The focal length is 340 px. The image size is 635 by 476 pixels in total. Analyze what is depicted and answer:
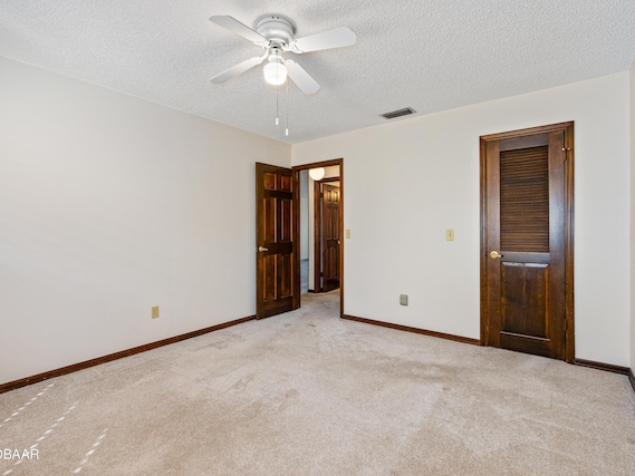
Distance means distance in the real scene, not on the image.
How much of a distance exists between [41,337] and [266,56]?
269 centimetres

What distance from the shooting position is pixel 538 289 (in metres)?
3.14

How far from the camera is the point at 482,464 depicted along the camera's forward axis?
66.8 inches

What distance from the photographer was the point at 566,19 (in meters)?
2.07

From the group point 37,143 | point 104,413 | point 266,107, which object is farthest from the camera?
point 266,107

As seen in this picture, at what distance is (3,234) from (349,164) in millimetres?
3477

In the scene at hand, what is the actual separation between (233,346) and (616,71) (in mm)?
4048

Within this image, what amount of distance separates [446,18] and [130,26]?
1.92 m

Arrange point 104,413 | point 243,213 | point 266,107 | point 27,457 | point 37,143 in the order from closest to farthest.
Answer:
1. point 27,457
2. point 104,413
3. point 37,143
4. point 266,107
5. point 243,213

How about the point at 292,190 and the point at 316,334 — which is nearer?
the point at 316,334

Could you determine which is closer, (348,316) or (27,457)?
(27,457)

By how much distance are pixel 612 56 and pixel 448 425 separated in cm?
282

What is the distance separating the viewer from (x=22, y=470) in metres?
1.59

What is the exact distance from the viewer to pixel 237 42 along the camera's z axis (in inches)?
88.9

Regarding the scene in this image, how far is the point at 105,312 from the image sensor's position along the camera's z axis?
2.95 m

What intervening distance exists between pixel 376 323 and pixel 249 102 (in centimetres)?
288

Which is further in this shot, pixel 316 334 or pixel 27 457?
pixel 316 334

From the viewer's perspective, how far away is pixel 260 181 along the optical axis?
4343 mm

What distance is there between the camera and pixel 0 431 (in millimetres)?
1899

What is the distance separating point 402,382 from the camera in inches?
102

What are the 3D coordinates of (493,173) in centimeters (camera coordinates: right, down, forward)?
(170, -63, 333)

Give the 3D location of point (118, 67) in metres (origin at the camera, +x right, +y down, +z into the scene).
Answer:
(-1.54, -1.32, 2.56)

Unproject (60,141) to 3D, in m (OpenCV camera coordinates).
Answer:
(-2.09, -0.79, 2.67)
